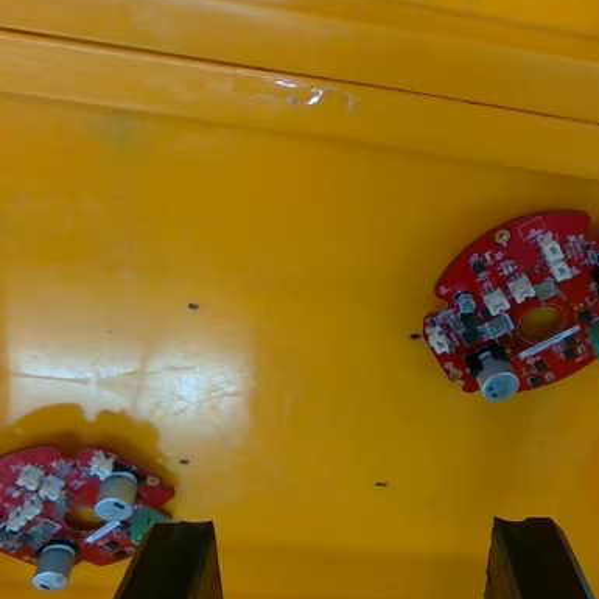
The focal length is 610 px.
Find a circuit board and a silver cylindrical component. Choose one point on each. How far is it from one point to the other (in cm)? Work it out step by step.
Circuit board: pixel (543, 299), depth ≈ 24.9 cm
Silver cylindrical component: pixel (117, 495), depth ≈ 26.2 cm
Offset in the image plane ≈ 19.9 cm
Depth offset = 26.2 - 24.9 = 1.3 cm
Distance = √(offset in the image plane² + depth offset²) = √(19.9² + 1.3²) = 19.9 cm
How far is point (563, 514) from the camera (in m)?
0.314
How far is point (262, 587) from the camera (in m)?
0.327
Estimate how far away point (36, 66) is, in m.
0.152
